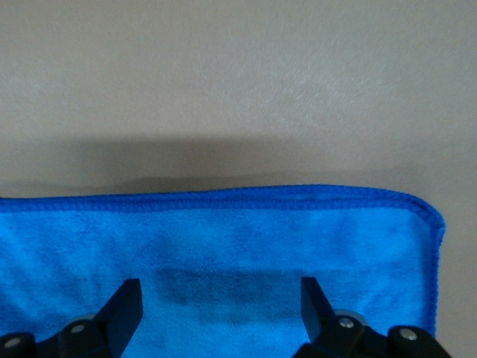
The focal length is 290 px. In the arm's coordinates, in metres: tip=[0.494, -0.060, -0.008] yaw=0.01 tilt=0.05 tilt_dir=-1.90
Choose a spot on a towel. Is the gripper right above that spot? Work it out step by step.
Towel: at (223, 246)
Where the gripper would land: (221, 285)
Offset right in the picture: about 0.002 m
Offset up in the picture: about 0.027 m
Picture right, in the arm's axes = (cos(yaw), sin(yaw)) = (cos(0.01), sin(0.01)) = (1.000, 0.010)
Picture up, in the arm's axes = (-sin(yaw), cos(yaw)) = (-0.010, 1.000)
Move = offset right * picture right + offset up * picture up = 0.002 * (1.000, 0.010) + 0.027 * (-0.010, 1.000) = (0.002, 0.027) m
Goal = tip + move = (0.494, -0.060) + (0.002, 0.027) = (0.496, -0.033) m
Length of the move = sqrt(0.002^2 + 0.027^2) = 0.027 m
Lined up (within 0.02 m)? 0.027 >= 0.02, so no
